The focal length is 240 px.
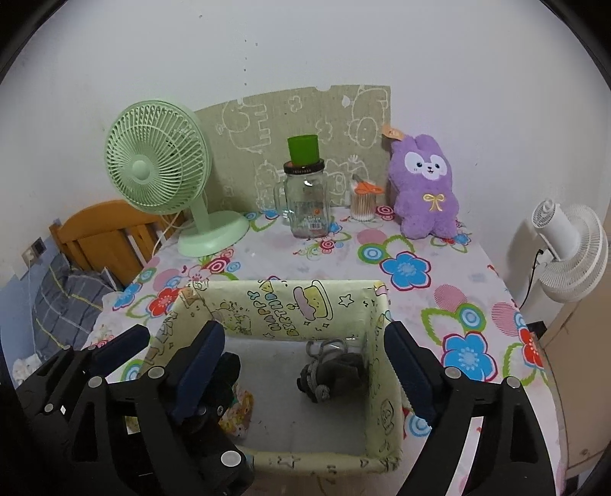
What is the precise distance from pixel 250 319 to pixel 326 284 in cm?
9.0

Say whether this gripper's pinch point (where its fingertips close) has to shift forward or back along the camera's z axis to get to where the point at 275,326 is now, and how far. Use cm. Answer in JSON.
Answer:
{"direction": "forward", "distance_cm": 10.7}

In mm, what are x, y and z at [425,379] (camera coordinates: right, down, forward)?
(44, 42, 69)

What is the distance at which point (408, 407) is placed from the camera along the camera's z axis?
18.3cm

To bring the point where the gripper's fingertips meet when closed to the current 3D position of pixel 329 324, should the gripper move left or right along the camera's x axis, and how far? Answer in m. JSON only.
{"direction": "right", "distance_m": 0.024}

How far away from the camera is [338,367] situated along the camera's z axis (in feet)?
0.575

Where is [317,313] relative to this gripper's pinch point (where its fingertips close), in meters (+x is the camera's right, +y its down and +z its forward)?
(0.012, 0.012, 0.089)

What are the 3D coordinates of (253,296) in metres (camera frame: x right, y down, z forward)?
(-0.047, 0.033, 0.217)

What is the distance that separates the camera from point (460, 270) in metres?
0.323

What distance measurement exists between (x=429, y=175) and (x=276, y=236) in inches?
12.67

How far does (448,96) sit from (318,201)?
390 millimetres

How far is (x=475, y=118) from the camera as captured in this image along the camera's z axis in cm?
35.6

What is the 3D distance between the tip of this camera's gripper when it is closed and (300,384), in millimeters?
98

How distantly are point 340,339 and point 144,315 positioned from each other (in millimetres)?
321

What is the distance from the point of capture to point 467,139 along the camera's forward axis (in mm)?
392

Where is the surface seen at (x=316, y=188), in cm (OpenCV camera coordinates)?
(2.2, -12.4, 38.6)

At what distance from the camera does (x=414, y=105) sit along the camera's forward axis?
0.377m

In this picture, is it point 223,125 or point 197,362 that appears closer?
point 197,362

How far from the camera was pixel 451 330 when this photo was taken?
24.4 centimetres

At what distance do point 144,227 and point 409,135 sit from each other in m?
0.771

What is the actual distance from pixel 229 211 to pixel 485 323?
562 mm

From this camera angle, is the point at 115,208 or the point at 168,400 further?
the point at 115,208

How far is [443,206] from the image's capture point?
36.8cm

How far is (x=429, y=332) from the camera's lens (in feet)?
0.819

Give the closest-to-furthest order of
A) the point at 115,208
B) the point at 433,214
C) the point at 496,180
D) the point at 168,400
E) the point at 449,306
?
the point at 168,400, the point at 449,306, the point at 433,214, the point at 496,180, the point at 115,208

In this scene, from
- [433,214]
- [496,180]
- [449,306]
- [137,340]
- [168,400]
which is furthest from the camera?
[496,180]

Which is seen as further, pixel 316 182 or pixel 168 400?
pixel 316 182
